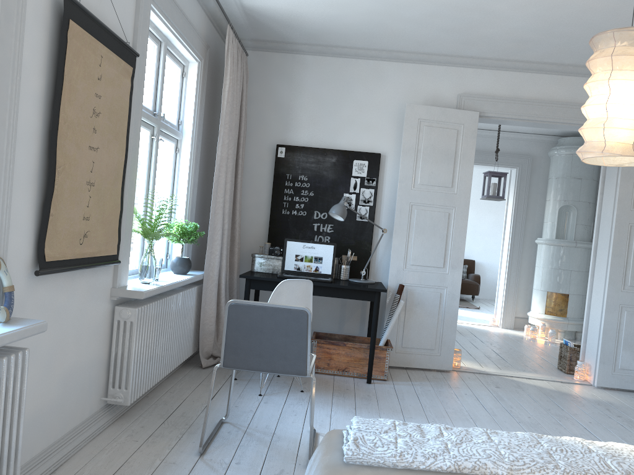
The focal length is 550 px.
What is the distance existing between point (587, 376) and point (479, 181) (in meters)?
7.34

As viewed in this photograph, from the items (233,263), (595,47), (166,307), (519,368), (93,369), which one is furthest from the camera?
(519,368)

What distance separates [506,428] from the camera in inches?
141

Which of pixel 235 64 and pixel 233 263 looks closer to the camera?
pixel 235 64

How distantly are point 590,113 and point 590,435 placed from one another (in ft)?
7.51

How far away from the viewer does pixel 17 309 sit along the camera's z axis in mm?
2130

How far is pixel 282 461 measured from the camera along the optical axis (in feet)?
9.01

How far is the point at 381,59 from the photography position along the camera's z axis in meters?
4.95

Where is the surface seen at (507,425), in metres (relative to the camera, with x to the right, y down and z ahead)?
(1.26, 1.18, 3.63)

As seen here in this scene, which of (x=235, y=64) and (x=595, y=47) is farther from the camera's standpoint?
(x=235, y=64)

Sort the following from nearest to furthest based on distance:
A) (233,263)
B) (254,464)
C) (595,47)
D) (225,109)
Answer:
(595,47) < (254,464) < (225,109) < (233,263)

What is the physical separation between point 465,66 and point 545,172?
359cm

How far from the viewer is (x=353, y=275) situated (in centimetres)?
498

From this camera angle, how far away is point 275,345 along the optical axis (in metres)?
2.72

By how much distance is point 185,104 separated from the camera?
13.7ft

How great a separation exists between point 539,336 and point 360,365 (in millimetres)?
3886

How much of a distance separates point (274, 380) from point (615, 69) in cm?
302

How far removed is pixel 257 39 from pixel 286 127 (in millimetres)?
811

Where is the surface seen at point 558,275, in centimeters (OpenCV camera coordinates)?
(323, 37, 734)

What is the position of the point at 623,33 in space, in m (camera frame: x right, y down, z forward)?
(1.25, -0.87, 2.24)

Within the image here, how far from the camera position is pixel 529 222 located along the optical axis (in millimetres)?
7919

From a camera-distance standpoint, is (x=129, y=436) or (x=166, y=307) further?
(x=166, y=307)

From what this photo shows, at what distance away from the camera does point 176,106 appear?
411 cm
